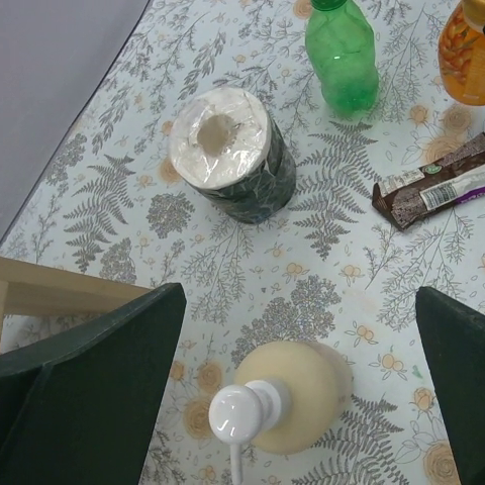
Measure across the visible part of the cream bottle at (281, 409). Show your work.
Real size ≈ 7.4 cm
Edge pixels: (251, 352), (303, 449)
Size in the image = √((303 - 251)² + (449 - 352)²) = 110 px
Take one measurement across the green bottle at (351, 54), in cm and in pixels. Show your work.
Real size ≈ 5.8 cm
Edge pixels: (310, 59), (374, 52)
Size in the image = √((374 - 310)² + (59 - 52)²) = 64 px
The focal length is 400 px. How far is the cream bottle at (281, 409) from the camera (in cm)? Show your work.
Depth = focal length × real size / size in the image = 400 × 7.4 / 110 = 26.9 cm
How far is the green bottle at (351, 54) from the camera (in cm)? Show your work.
Depth = focal length × real size / size in the image = 400 × 5.8 / 64 = 36.2 cm
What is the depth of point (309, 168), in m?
0.437
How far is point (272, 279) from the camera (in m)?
0.417
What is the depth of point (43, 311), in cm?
43.2
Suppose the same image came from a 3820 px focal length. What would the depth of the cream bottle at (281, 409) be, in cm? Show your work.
Depth = focal length × real size / size in the image = 3820 × 7.4 / 110 = 257.0 cm
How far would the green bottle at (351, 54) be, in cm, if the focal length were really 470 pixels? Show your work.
Depth = focal length × real size / size in the image = 470 × 5.8 / 64 = 42.6 cm
